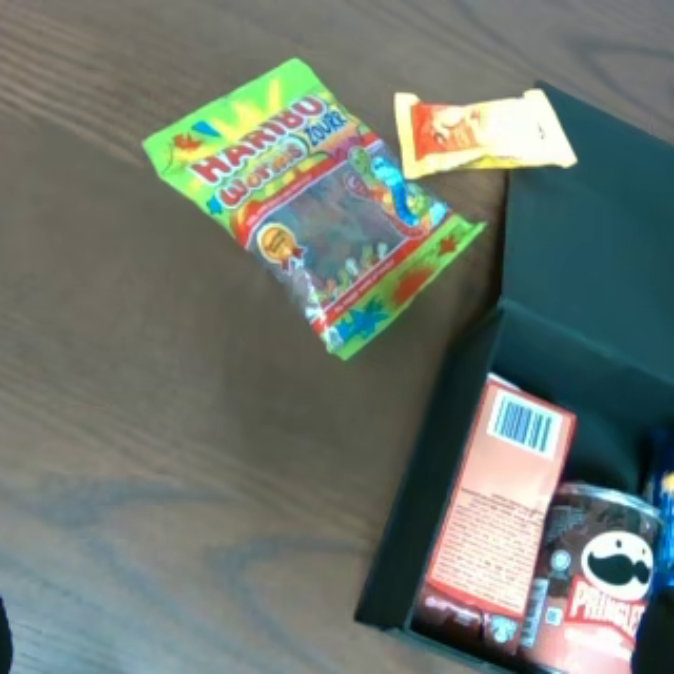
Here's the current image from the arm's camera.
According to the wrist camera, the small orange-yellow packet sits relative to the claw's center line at 0.018 m up.
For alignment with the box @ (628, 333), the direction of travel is right.
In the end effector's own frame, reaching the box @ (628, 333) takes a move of 0.179 m to the right, 0.076 m down and 0.294 m forward.
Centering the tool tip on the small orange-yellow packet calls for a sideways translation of 0.127 m to the right.
